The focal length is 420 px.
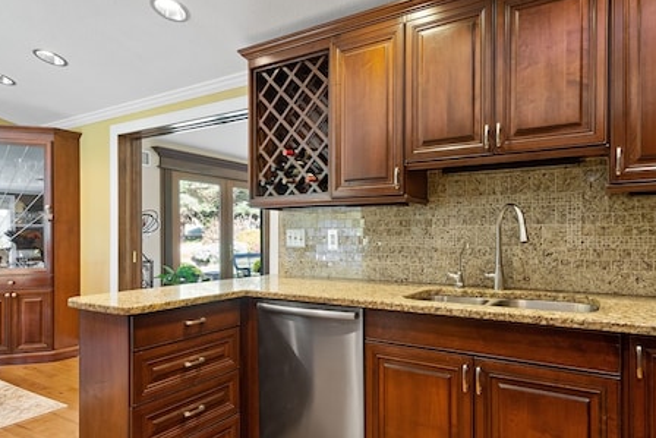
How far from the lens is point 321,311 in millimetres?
1918

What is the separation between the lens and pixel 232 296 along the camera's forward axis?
6.84 feet

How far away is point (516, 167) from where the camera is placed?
2.04 meters

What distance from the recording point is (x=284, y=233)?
2940mm

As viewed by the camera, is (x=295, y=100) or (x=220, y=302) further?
(x=295, y=100)

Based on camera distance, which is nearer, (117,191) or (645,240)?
(645,240)

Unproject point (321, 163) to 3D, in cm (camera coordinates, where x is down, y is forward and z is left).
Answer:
(-31, 242, 3)

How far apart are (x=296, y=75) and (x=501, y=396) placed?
6.64 feet

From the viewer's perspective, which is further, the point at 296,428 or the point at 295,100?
the point at 295,100

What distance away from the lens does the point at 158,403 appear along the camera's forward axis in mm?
1780

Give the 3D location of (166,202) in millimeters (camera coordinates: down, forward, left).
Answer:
(-184, 5307, 1930)

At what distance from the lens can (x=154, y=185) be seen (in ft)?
17.1

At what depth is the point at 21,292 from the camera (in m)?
4.12

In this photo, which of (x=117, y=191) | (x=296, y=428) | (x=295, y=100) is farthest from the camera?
(x=117, y=191)

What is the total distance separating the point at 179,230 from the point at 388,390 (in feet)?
14.1

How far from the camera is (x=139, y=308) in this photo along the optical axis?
1.67 m

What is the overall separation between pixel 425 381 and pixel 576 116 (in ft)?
4.00

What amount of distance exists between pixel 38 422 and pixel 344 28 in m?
3.04

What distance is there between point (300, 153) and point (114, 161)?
2397mm

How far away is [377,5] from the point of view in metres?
2.32

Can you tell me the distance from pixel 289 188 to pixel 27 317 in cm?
317

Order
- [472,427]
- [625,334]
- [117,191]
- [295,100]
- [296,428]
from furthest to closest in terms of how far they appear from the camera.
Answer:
[117,191] → [295,100] → [296,428] → [472,427] → [625,334]

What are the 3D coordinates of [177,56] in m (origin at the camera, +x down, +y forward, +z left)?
(-1.14, 3.13, 1.04)
